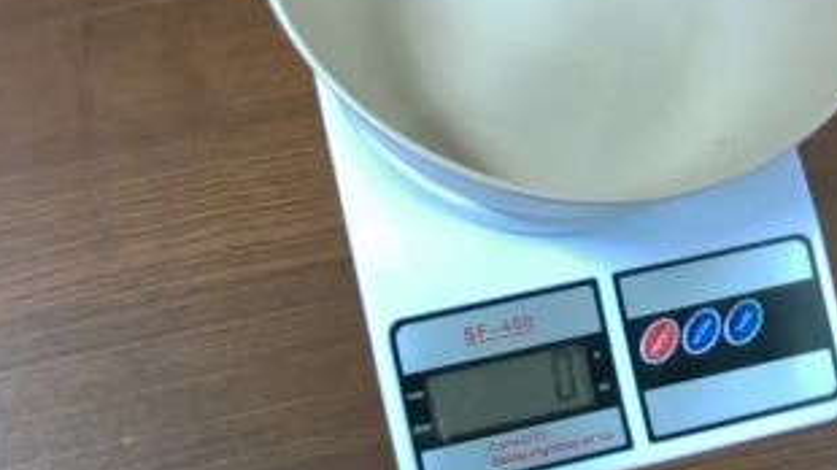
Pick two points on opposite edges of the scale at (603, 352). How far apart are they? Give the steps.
Actual span ≈ 14.9 cm
Opposite edges: (366, 303), (811, 203)
Apparent span = √((811 - 366)² + (303 - 203)²) = 456 px
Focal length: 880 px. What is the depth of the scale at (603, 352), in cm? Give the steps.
Distance from the camera = focal length × actual span / apparent span = 880 × 14.9 / 456 = 28.8 cm
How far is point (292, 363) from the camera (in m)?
0.290
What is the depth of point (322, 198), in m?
0.301
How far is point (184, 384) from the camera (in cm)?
28.7
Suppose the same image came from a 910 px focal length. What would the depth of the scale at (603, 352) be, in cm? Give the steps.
Distance from the camera = focal length × actual span / apparent span = 910 × 14.9 / 456 = 29.7 cm
